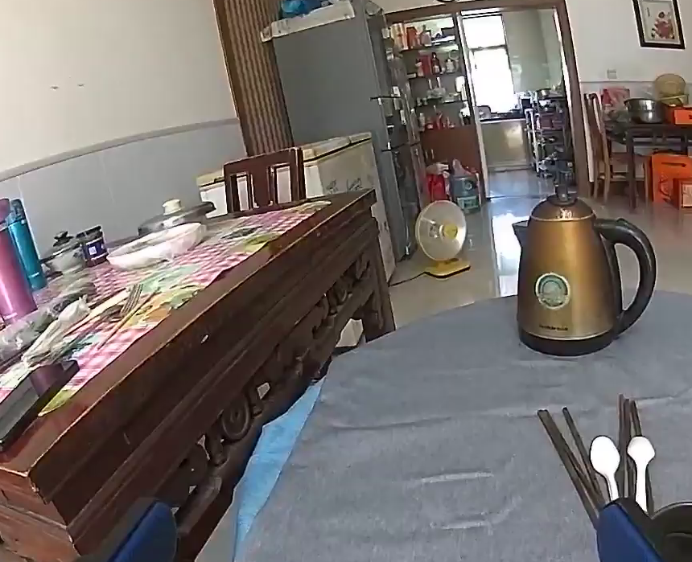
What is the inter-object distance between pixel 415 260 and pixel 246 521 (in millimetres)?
2859

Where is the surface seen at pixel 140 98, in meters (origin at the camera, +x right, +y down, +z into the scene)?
(-0.869, -0.797, 1.871)

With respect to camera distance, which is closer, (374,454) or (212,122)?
(374,454)

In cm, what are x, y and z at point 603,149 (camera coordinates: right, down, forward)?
(229.7, -127.9, 396.7)

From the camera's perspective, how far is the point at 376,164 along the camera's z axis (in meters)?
3.001

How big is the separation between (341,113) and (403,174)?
62.0 centimetres

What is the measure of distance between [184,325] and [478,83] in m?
4.853

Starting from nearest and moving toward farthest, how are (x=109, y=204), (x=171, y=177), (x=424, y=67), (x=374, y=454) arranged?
(x=374, y=454) < (x=109, y=204) < (x=171, y=177) < (x=424, y=67)

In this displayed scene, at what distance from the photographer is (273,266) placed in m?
0.688

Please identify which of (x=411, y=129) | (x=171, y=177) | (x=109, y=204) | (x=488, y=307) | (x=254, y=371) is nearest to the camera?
(x=254, y=371)

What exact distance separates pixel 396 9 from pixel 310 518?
4.862 metres

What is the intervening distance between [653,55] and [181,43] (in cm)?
410.9

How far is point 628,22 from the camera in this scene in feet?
12.041

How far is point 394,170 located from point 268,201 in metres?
1.656

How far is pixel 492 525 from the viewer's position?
0.404 m

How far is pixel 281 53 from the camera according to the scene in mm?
3023

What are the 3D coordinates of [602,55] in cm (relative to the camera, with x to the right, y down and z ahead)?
(233.0, -224.1, 388.5)

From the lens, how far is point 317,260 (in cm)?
83.9

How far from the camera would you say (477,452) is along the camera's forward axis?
1.669 ft

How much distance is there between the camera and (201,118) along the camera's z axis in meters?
2.311

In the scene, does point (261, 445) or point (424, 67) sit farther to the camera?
point (424, 67)

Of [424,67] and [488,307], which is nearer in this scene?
[488,307]

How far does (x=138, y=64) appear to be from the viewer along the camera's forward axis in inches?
73.00
